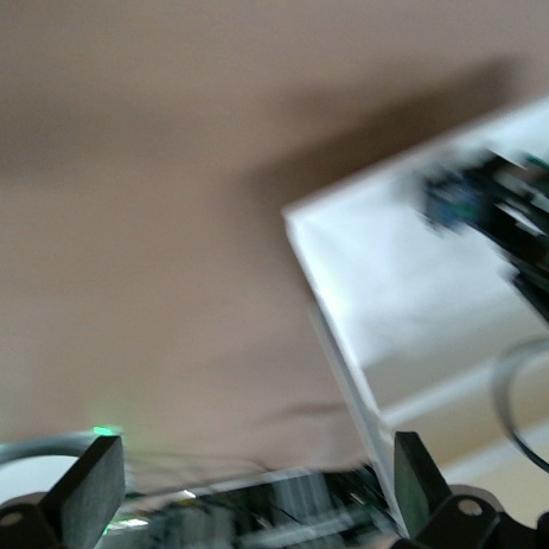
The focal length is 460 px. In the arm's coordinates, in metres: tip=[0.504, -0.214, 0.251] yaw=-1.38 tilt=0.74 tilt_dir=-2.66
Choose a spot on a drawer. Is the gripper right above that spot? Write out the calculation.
Drawer: at (406, 301)
Where the gripper would land: (185, 116)
Offset right in the picture ≈ 0.180 m
Offset up in the picture ≈ -0.192 m
Picture right, in the arm's axes = (cos(yaw), sin(yaw)) = (cos(-1.38), sin(-1.38)) = (0.190, -0.982)
Picture up, in the arm's axes = (-sin(yaw), cos(yaw)) = (0.982, 0.190)
Move = offset right × picture right + offset up × picture up = 0.180 × (0.190, -0.982) + (-0.192) × (0.982, 0.190) = (-0.154, -0.213) m
New position = tip + move = (0.504, -0.214) + (-0.154, -0.213) = (0.350, -0.427) m
Distance to move = √((-0.154)² + (-0.213)²) = 0.263 m
Lined up (within 0.02 m)? 0.263 ≥ 0.02, so no
